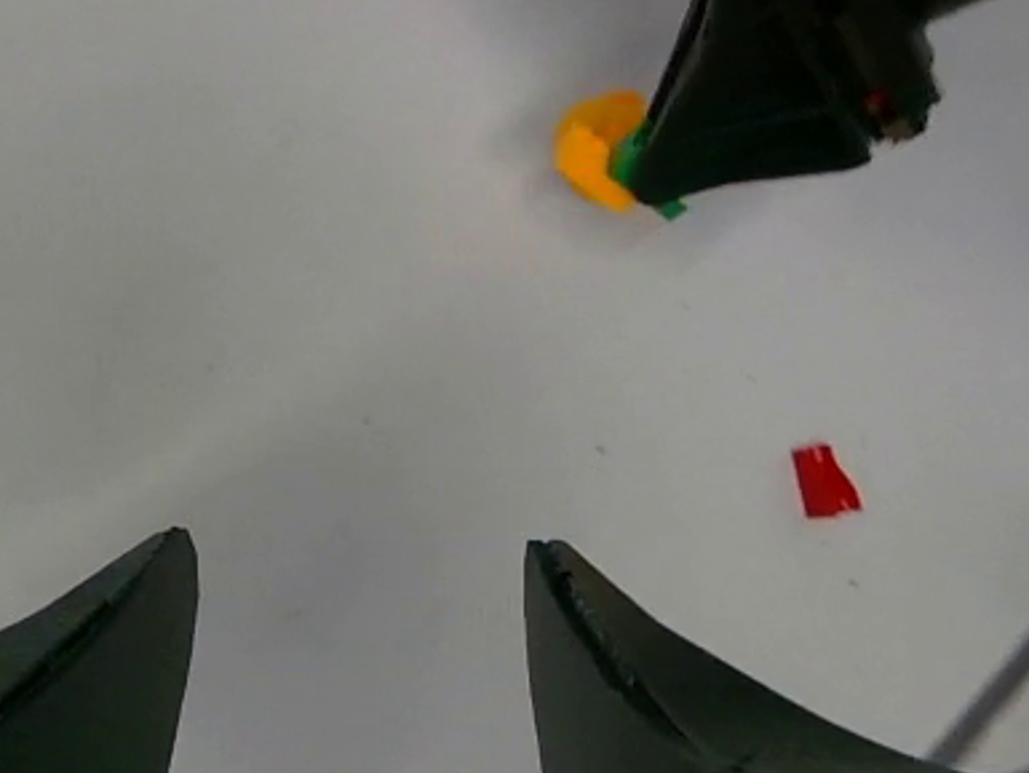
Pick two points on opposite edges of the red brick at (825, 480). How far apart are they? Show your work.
True size ≈ 3.4 cm
Edge pixels: (816, 442), (835, 517)
Apparent size = √((835 − 816)² + (517 − 442)²) = 77 px
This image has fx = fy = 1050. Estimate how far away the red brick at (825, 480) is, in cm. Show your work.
Distance from the camera = focal length × true size / apparent size = 1050 × 3.4 / 77 = 46.4 cm
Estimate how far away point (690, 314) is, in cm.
45.7
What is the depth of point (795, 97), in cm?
31.0
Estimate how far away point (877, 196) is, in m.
0.506
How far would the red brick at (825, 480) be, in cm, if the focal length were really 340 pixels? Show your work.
Distance from the camera = focal length × true size / apparent size = 340 × 3.4 / 77 = 15.0 cm
